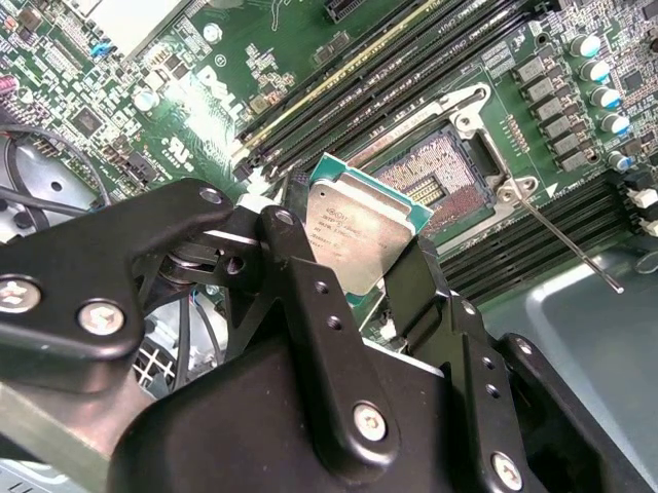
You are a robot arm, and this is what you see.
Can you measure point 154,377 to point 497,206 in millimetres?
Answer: 238
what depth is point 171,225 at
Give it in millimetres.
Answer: 92
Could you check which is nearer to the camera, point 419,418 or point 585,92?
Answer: point 419,418
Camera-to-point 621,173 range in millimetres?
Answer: 200
